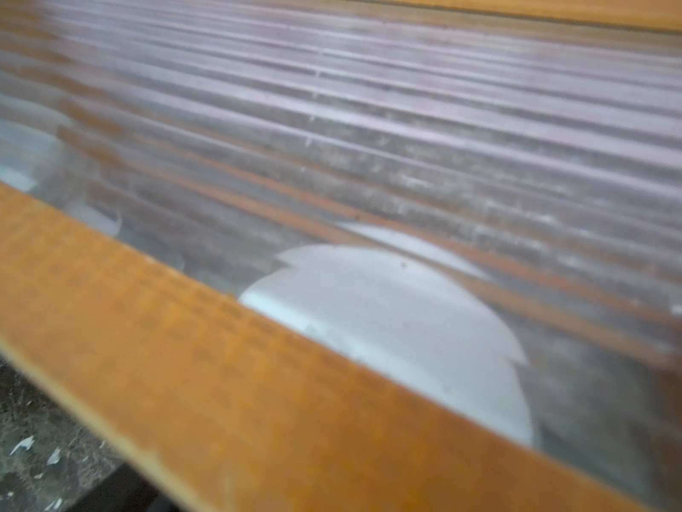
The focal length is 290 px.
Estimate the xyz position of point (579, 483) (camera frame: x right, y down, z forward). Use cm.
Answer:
(5.2, 4.6, 6.1)

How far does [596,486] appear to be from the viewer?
0.190ft

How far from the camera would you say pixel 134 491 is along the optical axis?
6.7 cm

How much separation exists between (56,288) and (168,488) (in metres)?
0.035

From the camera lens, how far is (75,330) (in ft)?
0.133

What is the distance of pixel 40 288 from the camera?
45mm

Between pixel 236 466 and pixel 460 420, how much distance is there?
0.025m

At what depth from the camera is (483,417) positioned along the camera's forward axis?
12.4 cm

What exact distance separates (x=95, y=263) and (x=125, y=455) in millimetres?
29

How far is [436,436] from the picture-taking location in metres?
0.028

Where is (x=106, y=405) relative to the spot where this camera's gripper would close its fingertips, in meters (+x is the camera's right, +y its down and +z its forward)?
(-0.030, -0.034, -0.060)

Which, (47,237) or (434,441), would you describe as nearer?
(434,441)

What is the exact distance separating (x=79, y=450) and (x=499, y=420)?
23.9 centimetres

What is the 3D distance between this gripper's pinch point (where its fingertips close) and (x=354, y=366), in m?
0.072

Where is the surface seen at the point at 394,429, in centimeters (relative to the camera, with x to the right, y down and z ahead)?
(0.5, 1.6, 2.9)

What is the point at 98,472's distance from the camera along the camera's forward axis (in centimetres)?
17.2

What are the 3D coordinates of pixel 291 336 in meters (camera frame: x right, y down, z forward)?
(-0.007, 0.010, 0.040)

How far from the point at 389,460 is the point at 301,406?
0.012 meters

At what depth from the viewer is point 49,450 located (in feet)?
0.591

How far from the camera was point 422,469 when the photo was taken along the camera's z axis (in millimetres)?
27

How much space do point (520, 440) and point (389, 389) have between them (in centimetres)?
6.7
